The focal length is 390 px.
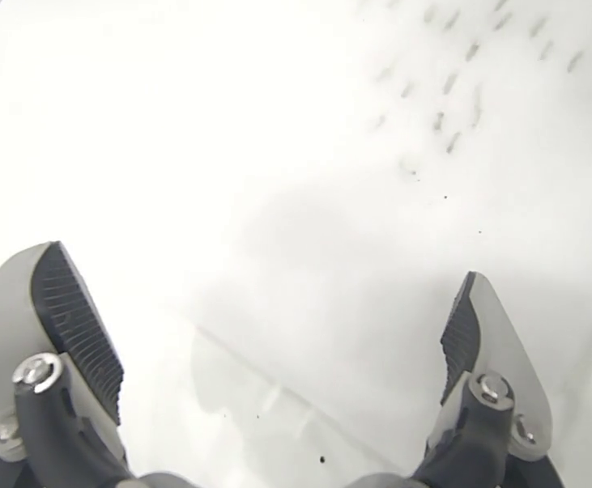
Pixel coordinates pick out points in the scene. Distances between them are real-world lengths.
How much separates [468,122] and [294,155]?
0.224ft

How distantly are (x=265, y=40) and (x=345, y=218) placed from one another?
0.10m

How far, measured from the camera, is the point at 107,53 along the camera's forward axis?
0.22 metres

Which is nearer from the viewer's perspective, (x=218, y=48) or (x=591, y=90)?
(x=591, y=90)

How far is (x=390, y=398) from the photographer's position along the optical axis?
0.14 metres

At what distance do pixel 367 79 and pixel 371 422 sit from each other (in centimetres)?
13.5

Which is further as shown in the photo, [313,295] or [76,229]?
[76,229]

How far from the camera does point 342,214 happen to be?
0.16 metres

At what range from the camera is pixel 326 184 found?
160 millimetres

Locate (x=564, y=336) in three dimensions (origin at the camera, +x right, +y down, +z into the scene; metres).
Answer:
(0.086, 0.030, 0.124)

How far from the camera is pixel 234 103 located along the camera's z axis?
0.18 meters

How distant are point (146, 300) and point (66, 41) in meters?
0.18

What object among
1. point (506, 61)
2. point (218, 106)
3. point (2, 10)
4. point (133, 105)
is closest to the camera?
point (506, 61)

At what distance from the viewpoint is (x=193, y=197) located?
0.595ft

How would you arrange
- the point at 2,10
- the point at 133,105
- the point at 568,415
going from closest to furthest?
the point at 568,415, the point at 133,105, the point at 2,10

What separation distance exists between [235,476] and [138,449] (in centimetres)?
5.0

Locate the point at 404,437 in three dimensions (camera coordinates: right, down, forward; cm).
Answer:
(3.8, 6.8, 13.4)

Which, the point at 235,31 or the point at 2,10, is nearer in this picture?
the point at 235,31

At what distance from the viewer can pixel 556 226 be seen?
13.0 cm

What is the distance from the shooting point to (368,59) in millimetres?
164

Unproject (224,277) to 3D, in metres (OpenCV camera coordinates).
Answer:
(-0.031, 0.015, 0.169)

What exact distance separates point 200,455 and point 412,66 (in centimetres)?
18.3

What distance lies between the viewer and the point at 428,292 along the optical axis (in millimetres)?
140
